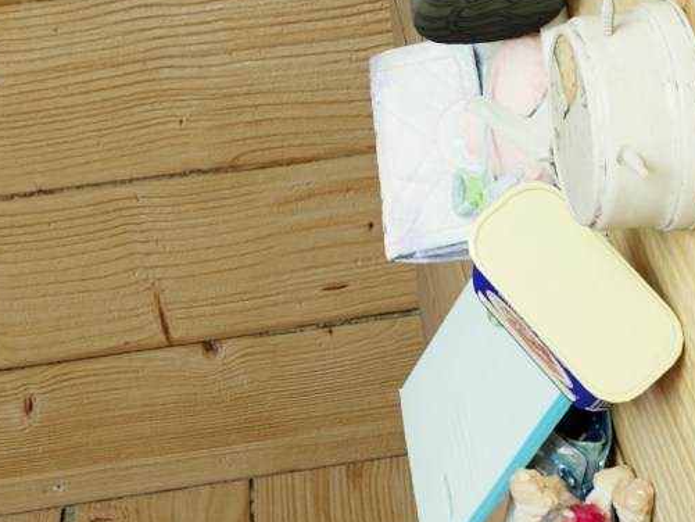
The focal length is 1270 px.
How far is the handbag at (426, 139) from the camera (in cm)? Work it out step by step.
Edge pixels: (431, 42), (427, 263)
Physical span ≈ 16.3 cm
Apparent span = √((431 − 427)² + (263 − 42)²) = 221 px
Depth = focal length × physical span ÷ apparent span = 1270 × 16.3 ÷ 221 = 93.7 cm
